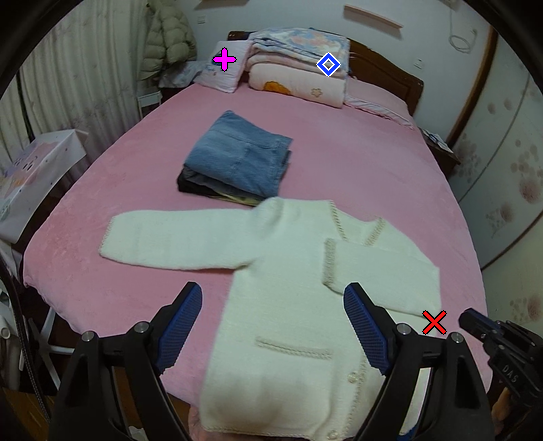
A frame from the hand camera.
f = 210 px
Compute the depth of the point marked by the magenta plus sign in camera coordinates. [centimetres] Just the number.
97.2
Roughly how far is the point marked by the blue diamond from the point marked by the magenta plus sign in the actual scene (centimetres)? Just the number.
64.4
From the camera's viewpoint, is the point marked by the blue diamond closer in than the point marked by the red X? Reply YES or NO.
NO
